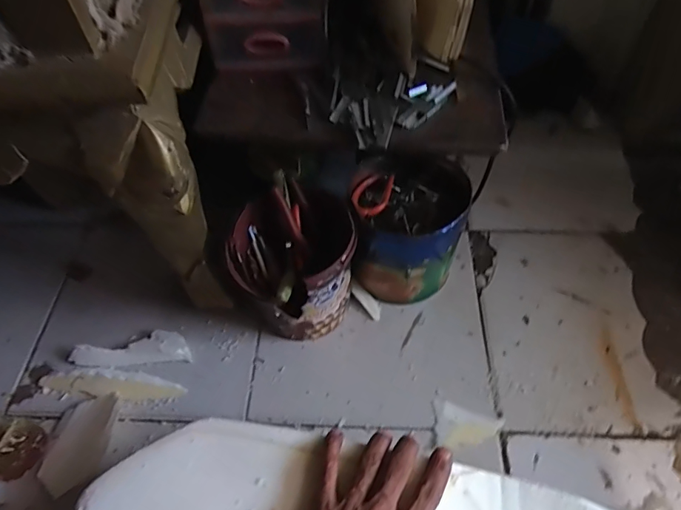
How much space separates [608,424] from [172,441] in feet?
1.578

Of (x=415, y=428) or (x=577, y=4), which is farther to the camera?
(x=577, y=4)

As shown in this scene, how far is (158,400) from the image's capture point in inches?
22.14

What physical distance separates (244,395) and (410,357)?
0.213m

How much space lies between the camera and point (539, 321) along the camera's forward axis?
620 millimetres

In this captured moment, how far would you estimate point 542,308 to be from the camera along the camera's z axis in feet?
2.072

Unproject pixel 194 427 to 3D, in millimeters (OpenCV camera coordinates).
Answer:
(-133, 157, 421)

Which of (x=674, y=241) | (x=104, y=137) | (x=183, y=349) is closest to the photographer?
(x=104, y=137)

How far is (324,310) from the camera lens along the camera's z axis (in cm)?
56.4

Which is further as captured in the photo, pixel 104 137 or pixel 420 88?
pixel 420 88

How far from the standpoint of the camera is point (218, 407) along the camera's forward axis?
0.561 m

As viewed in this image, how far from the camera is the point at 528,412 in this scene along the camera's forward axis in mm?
552

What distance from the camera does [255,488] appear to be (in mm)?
394

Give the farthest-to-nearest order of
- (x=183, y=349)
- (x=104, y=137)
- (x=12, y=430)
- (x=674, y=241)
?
(x=674, y=241) > (x=183, y=349) > (x=12, y=430) > (x=104, y=137)

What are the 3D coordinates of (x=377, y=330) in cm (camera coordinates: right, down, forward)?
(5.0, 10.0, 61.9)

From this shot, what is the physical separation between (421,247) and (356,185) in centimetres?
13.1

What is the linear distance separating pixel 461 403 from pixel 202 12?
0.539 metres

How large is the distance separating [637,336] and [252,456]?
50.8 cm

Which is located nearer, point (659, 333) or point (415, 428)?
point (415, 428)

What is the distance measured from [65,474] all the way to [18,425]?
0.074 metres

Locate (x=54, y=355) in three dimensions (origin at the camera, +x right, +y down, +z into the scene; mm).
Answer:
(-369, 129, 597)

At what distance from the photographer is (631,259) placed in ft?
2.213

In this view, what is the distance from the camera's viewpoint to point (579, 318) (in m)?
0.621
